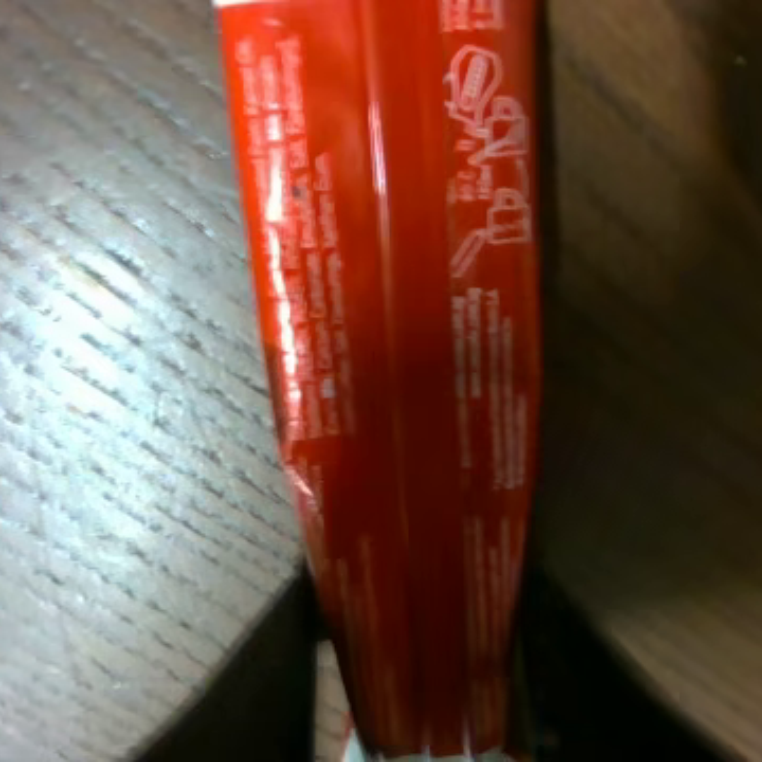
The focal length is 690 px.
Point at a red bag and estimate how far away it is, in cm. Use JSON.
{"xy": [382, 87], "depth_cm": 6.2}
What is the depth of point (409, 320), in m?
0.068
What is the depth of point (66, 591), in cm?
9.6
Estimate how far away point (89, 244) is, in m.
0.077
